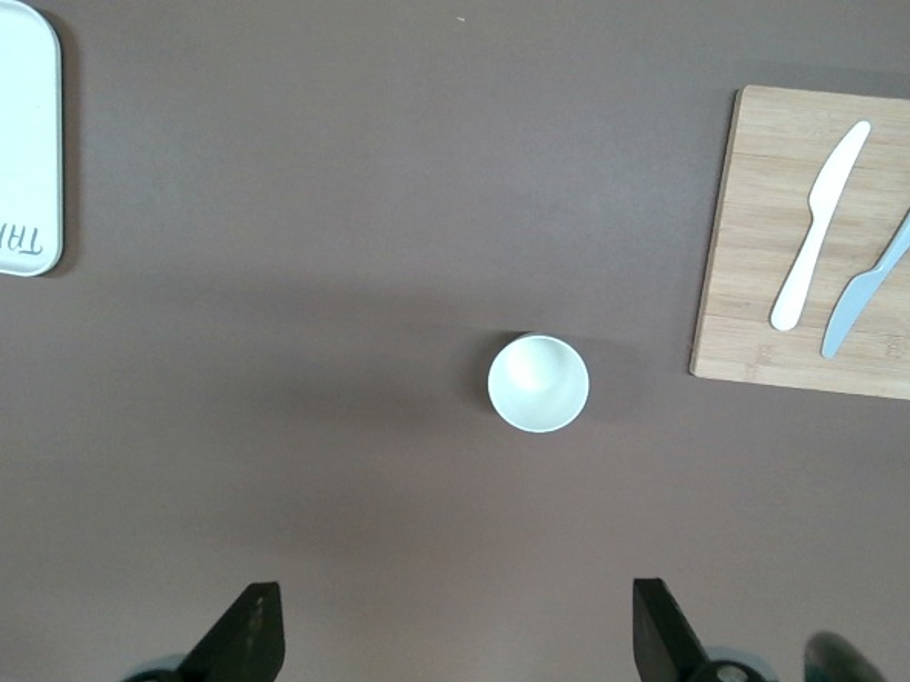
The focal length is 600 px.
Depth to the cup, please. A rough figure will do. 52 centimeters
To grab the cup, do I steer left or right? right
